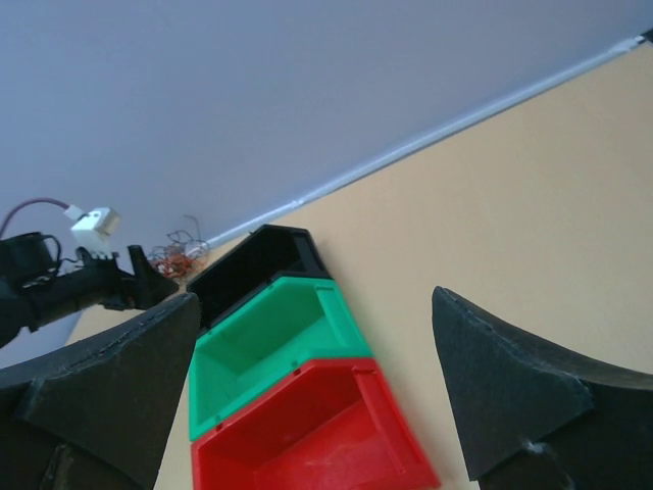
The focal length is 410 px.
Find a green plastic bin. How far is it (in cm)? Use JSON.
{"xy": [298, 322], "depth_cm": 47.2}
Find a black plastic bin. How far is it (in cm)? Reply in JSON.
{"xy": [275, 250], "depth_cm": 54.6}
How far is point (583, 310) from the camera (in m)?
0.330
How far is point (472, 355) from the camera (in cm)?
10.7
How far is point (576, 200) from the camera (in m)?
0.399
